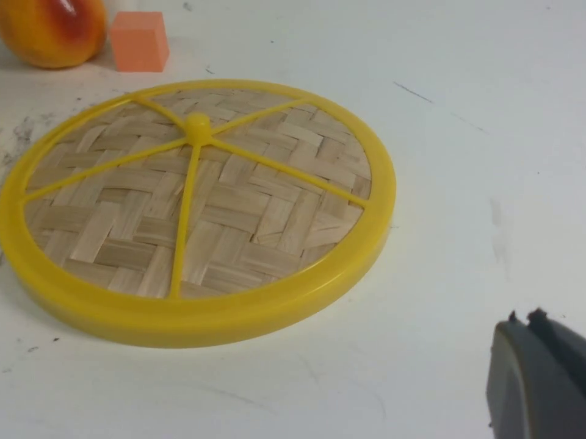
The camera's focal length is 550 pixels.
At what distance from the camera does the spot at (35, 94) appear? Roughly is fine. 0.44 meters
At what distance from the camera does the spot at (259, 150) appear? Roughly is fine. 0.31 meters
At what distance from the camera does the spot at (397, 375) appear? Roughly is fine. 0.24 meters
